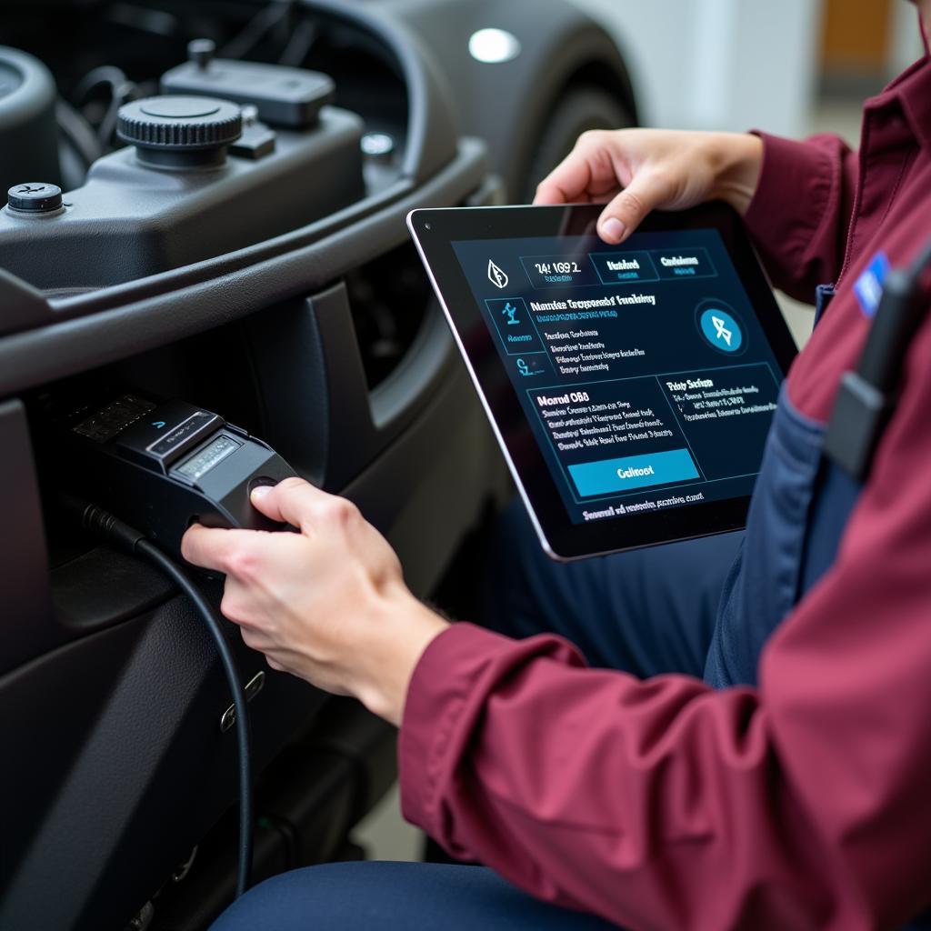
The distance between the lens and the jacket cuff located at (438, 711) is 3.5 feet.
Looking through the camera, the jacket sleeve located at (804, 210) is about 5.0 feet away.
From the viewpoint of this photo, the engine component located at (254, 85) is 5.0 feet away.
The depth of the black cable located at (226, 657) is 4.0 feet.
